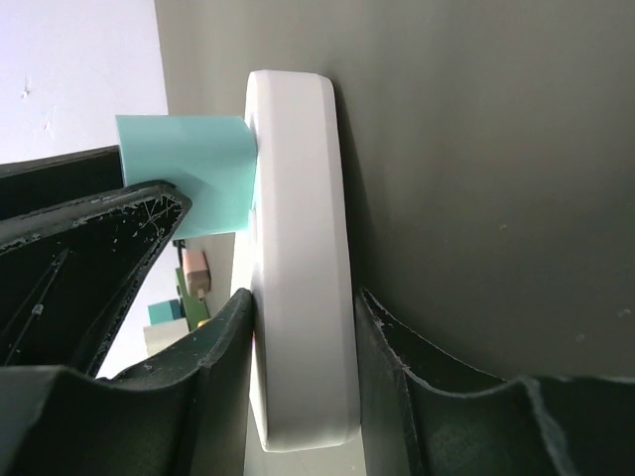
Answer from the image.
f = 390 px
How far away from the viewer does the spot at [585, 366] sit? 80 mm.
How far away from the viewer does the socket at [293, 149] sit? 135 mm.
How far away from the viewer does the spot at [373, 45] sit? 127 mm.
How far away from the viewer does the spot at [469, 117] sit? 97 mm.
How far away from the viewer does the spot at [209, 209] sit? 141 mm.
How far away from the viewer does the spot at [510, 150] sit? 89 mm.
